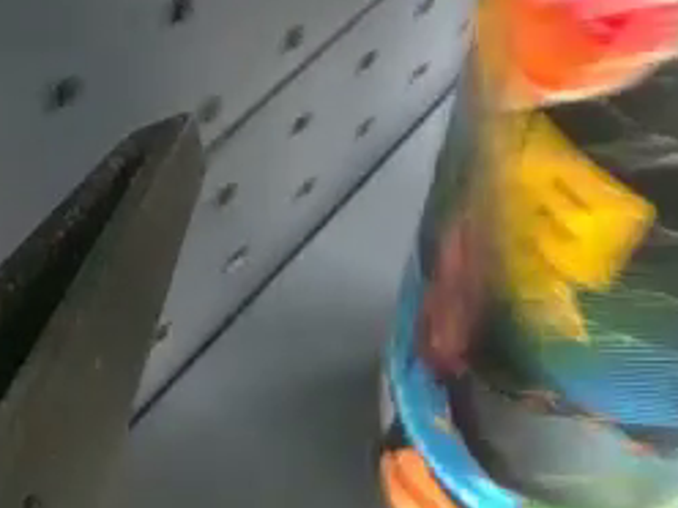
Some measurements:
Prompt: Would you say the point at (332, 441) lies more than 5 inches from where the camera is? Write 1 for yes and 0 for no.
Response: 1

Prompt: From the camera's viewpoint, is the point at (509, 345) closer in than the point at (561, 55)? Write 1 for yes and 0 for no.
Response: 0

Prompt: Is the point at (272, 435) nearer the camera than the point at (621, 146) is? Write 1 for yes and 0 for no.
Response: 0

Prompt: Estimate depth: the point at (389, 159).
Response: 9.7 inches

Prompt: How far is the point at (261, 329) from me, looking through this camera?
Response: 8.7 inches

